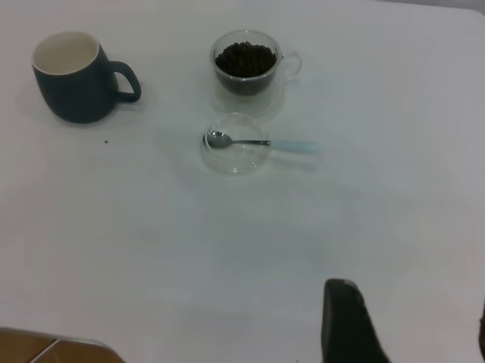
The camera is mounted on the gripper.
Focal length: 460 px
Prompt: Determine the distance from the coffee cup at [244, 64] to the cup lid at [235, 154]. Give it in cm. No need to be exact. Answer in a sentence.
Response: The actual distance between the coffee cup at [244, 64] and the cup lid at [235, 154] is close to 11 cm.

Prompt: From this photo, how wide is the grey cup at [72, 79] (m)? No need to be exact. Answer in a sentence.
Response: From the image, the width of the grey cup at [72, 79] is estimated at 0.09 m.

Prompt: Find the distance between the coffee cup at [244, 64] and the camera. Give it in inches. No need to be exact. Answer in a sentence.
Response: The camera is separated from the coffee cup at [244, 64] by 22 in.

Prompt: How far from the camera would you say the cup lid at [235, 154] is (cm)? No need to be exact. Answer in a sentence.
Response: The distance from the camera to the cup lid at [235, 154] is 56 cm.

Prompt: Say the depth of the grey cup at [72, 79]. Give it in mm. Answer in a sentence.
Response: From the viewpoint of this photo, the grey cup at [72, 79] is 532 mm away.

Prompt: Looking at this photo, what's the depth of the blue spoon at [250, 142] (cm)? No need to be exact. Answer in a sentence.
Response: The camera sees the blue spoon at [250, 142] at a depth of 57 cm.

